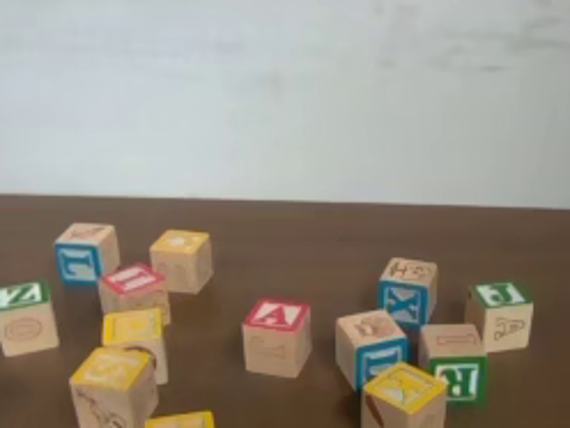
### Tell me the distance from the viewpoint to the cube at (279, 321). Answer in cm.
The camera is 42 centimeters from the cube at (279, 321).

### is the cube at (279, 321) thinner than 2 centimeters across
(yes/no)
no

